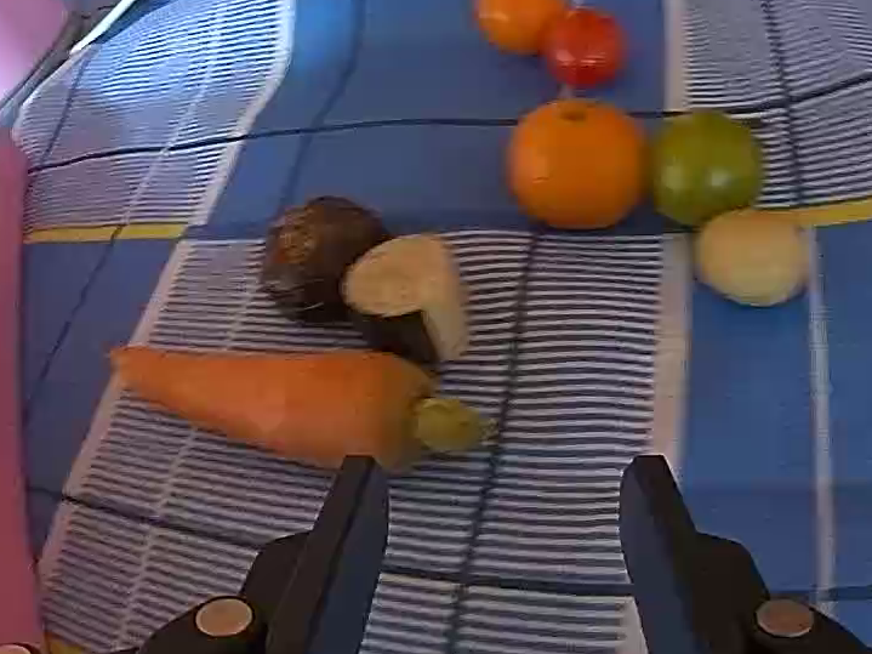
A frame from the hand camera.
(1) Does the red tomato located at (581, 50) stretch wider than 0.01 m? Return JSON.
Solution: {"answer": true}
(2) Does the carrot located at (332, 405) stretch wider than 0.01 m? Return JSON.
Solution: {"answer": true}
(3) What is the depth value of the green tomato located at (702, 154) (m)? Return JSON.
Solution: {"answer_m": 0.193}
